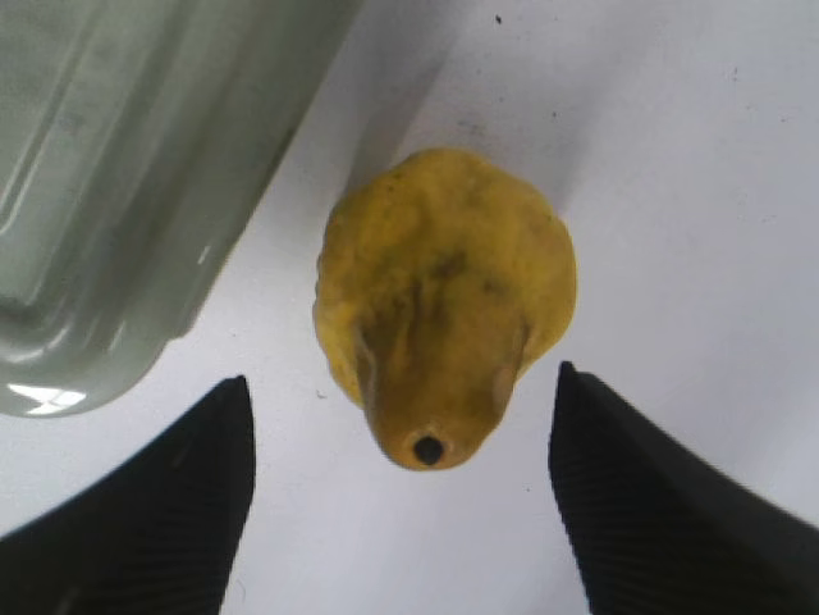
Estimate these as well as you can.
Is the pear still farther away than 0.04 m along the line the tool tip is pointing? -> no
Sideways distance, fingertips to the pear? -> right by 0.008 m
